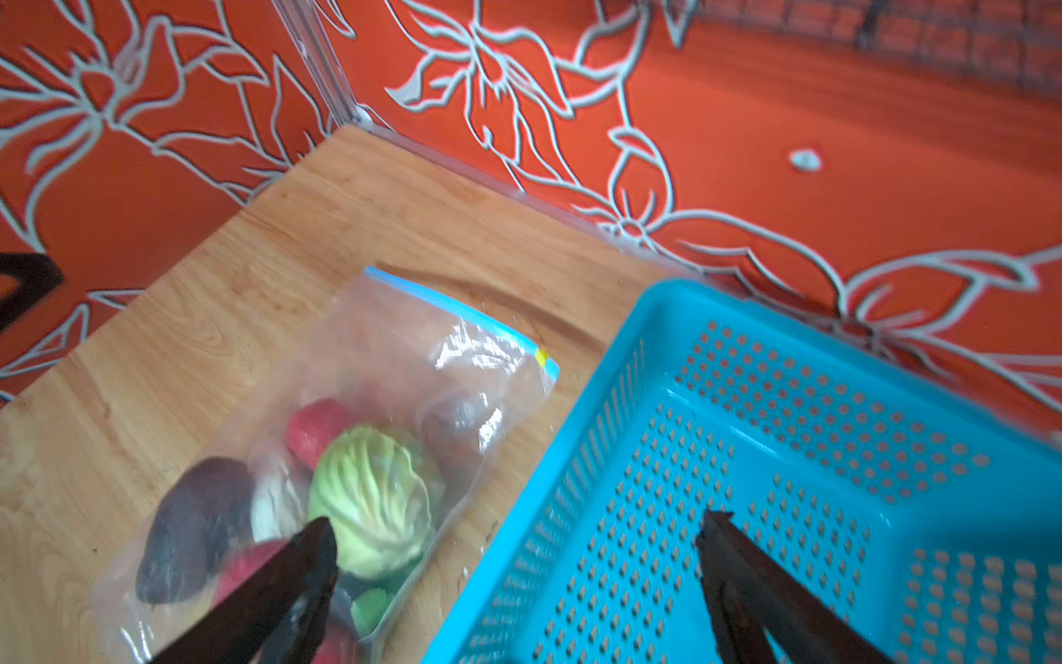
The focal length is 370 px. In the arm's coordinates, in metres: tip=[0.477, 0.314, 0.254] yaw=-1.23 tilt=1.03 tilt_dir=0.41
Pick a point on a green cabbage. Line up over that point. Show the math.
Green cabbage: at (378, 487)
Going straight down, the gripper lands at: (549, 555)
Error right in the image ≈ -0.110 m
Error up in the image ≈ 0.037 m
Image right, in the arm's axes = (cos(yaw), sin(yaw)) = (cos(-1.23), sin(-1.23)) = (0.334, -0.942)
Image up, in the arm's axes = (-sin(yaw), cos(yaw)) = (0.942, 0.334)
Move = error right × image right + error up × image up = -0.110 × (0.334, -0.942) + 0.037 × (0.942, 0.334) = (-0.002, 0.116) m
New position = tip + move = (0.477, 0.314) + (-0.002, 0.116) = (0.475, 0.430) m
Length of the move = √((-0.002)² + 0.116²) = 0.116 m
Already lined up (within 0.02 m)? 0.116 ≥ 0.02, so no
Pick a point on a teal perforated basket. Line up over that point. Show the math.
Teal perforated basket: at (894, 496)
Going straight down, the gripper lands at: (549, 555)
Error right in the image ≈ 0.249 m
Error up in the image ≈ 0.032 m
Image right, in the arm's axes = (cos(yaw), sin(yaw)) = (cos(-1.23), sin(-1.23)) = (0.334, -0.942)
Image up, in the arm's axes = (-sin(yaw), cos(yaw)) = (0.942, 0.334)
Move = error right × image right + error up × image up = 0.249 × (0.334, -0.942) + 0.032 × (0.942, 0.334) = (0.113, -0.224) m
New position = tip + move = (0.477, 0.314) + (0.113, -0.224) = (0.590, 0.090) m
Length of the move = √(0.113² + (-0.224)²) = 0.251 m
Already lined up (within 0.02 m)? 0.251 ≥ 0.02, so no
